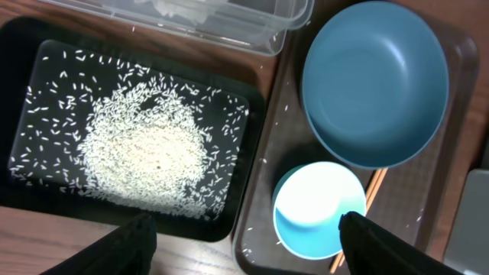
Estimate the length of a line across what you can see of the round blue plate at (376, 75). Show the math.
Physical size ≈ 19.3 cm
Edges: (302, 85), (448, 85)
Size in pixels = 448 - 302 = 146 px
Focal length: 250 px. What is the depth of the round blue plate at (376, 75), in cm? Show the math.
Distance from the camera = focal length * physical size / size in pixels = 250 * 19.3 / 146 = 33.0 cm
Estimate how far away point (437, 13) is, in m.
0.37
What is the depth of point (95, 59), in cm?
28.4
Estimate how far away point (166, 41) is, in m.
0.30
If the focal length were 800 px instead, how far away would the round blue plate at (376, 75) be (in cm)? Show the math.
Distance from the camera = focal length * physical size / size in pixels = 800 * 19.3 / 146 = 105.8 cm
